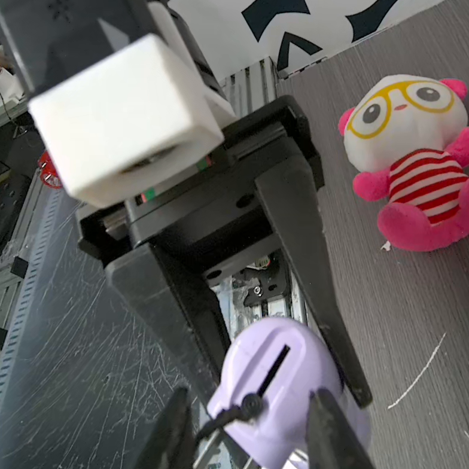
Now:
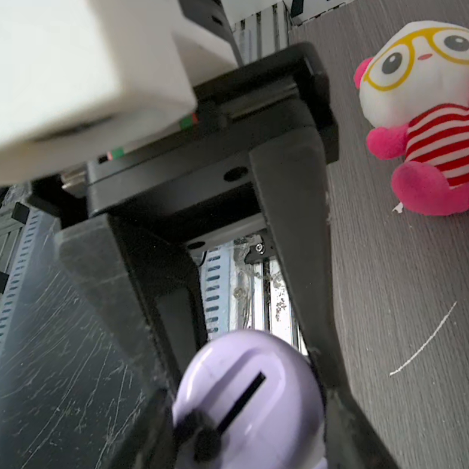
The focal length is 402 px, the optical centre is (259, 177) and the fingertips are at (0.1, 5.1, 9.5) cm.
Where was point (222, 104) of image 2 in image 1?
[228, 148]
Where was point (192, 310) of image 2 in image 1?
[218, 330]
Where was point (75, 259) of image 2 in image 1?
[125, 282]
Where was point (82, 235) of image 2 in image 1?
[130, 262]
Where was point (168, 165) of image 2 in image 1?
[191, 199]
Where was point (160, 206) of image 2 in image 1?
[186, 235]
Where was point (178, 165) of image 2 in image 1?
[199, 198]
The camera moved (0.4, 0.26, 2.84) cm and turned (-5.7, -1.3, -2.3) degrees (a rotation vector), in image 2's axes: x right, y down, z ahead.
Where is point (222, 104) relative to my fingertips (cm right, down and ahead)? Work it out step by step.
In image 1: (228, 148)
Lens distortion: small, but non-square pixels can throw off triangulation
Depth ≈ 13.0 cm
Right of the camera ≈ -1.2 cm
Down from the camera ≈ -2.2 cm
From the fingertips = (right, down, depth) − fingertips = (-1.2, -2.2, 13.0) − (0.1, 5.1, 9.5) = (-1.3, -7.3, 3.5) cm
Between the fingers? no
